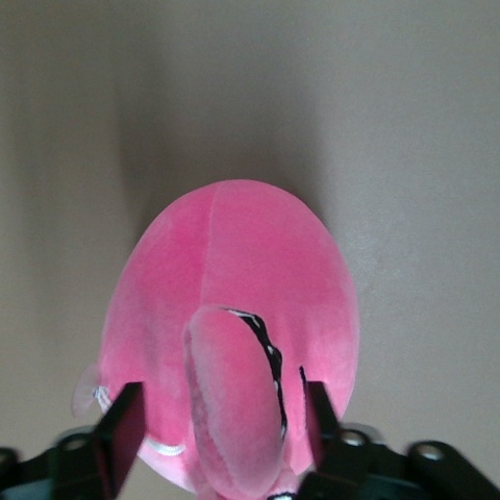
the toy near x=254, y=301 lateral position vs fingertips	0.012 m right
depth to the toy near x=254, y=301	0.176 m
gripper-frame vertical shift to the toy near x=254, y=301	0.036 m up
